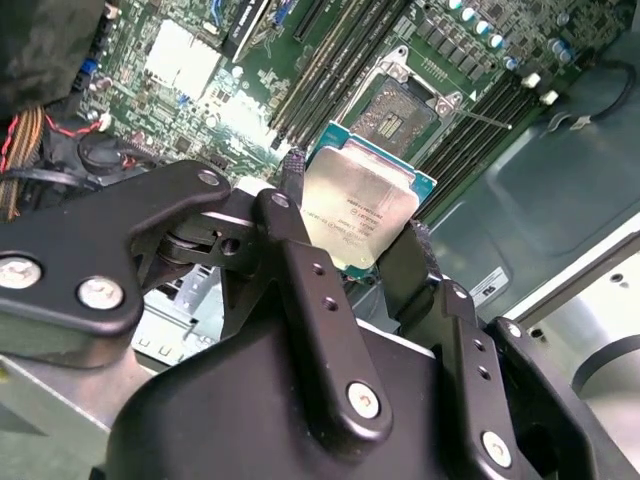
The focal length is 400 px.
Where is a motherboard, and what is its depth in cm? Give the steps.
Position in the image: (225, 84)
Edge pixels: (83, 101), (555, 101)
Span in the image = 555 - 83 = 472 px
Physical span ≈ 36.6 cm
Distance from the camera = focal length * physical span / span in the image = 400 * 36.6 / 472 = 31.0 cm
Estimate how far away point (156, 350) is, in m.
0.354
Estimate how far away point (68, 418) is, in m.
0.057
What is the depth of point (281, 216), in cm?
10.4
